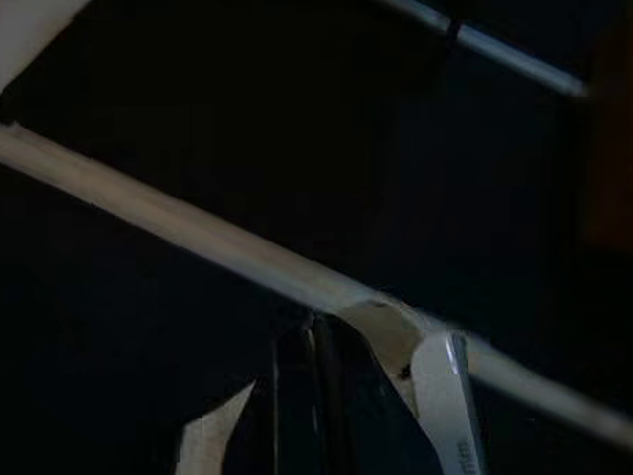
What's the distance to pixel 58,103 from the camera position (cm)? Answer: 81.0 cm
Could you estimate how far pixel 470,137 is from the camera (cm)? Answer: 94.1 cm
Which is closer to the camera if you compare pixel 369,90 and pixel 248,270? Answer: pixel 248,270
Depth estimate for pixel 255,291, please. In cm, please. Answer: 73.9 cm
Find out if pixel 421,69 is farther than 70 cm from the camera Answer: yep
Not the pixel distance, the real one: how far is pixel 58,103 from pixel 421,69 (cm)? Answer: 59.3 cm
Calculate the distance from pixel 248,270 to pixel 520,211. In cm, please. Answer: 43.8 cm
